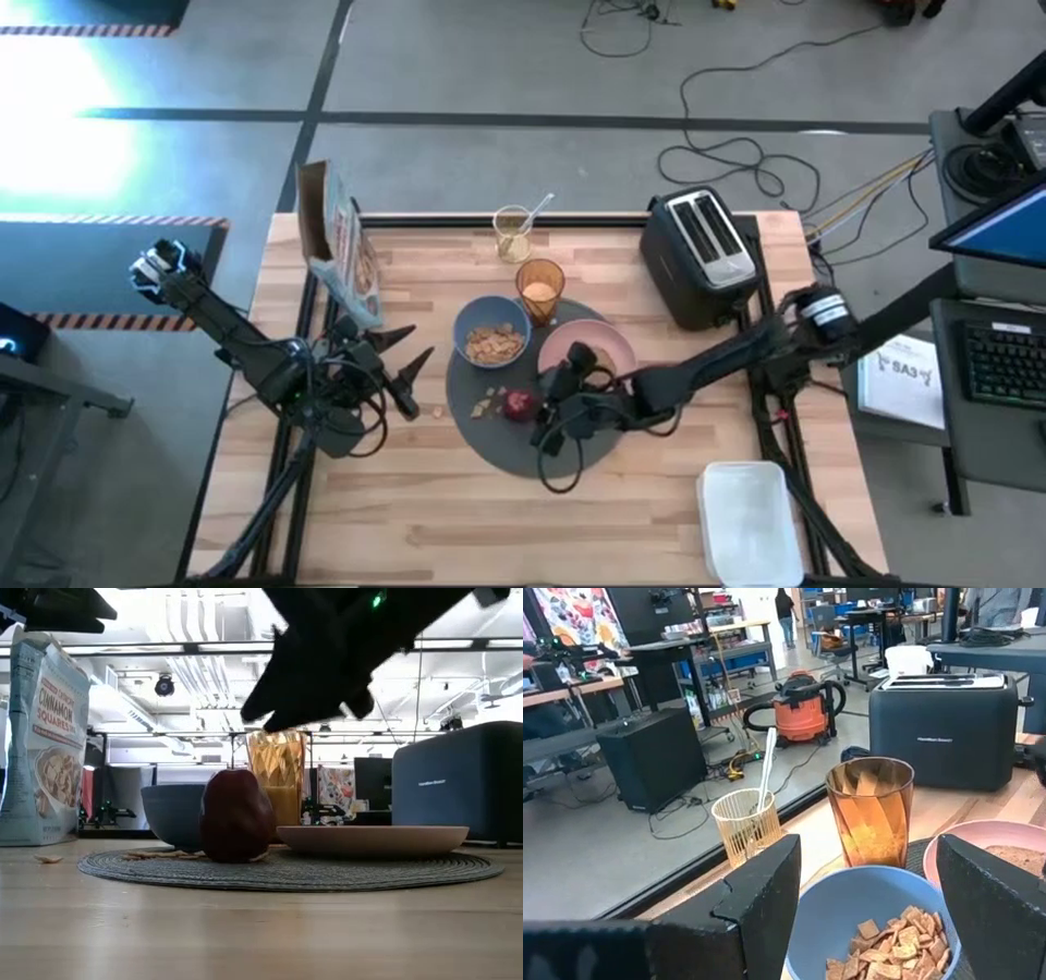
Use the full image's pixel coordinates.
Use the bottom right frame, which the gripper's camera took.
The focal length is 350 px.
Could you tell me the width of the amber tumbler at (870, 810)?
77 millimetres
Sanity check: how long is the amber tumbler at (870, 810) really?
117 millimetres
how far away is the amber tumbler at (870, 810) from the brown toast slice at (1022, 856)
242 millimetres
